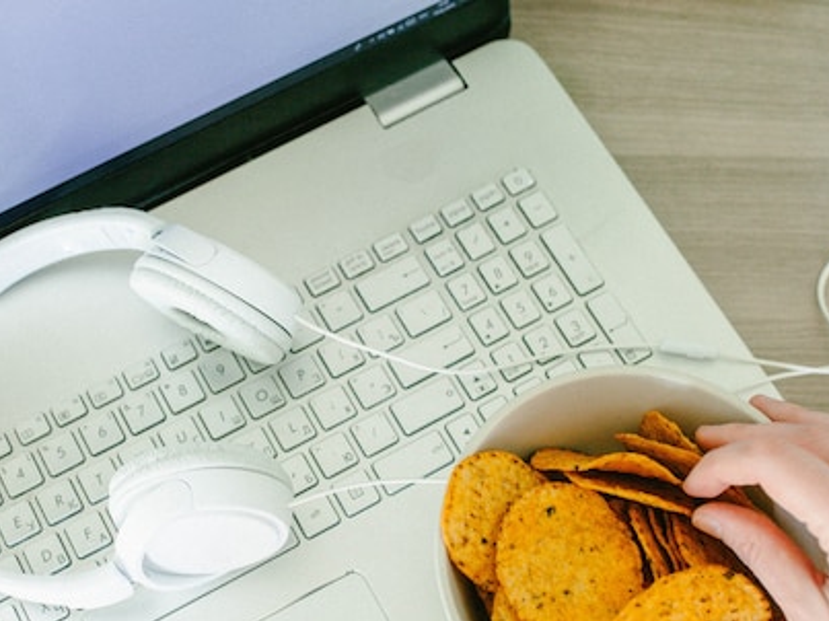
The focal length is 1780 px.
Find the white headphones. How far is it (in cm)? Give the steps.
Location: (151, 488)
Endpoints: (60, 216), (175, 587)
Size in pixels = sqrt((175 - 60)**2 + (587 - 216)**2) = 388 px
Physical size ~ 15.2 cm
Distance from the camera = focal length * physical size / size in pixels = 1780 * 15.2 / 388 = 69.7 cm
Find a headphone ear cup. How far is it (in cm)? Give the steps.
Location: (198, 513)
Endpoints: (118, 531), (291, 494)
Size in pixels = sqrt((291 - 118)**2 + (531 - 494)**2) = 177 px
Physical size ~ 6.5 cm
Distance from the camera = focal length * physical size / size in pixels = 1780 * 6.5 / 177 = 65.4 cm
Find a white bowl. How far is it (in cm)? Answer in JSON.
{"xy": [593, 432], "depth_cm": 66.2}
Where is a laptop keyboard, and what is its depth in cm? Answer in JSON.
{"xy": [202, 391], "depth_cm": 73.3}
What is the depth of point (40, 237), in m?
0.72
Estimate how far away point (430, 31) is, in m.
0.76
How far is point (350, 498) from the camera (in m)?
0.72
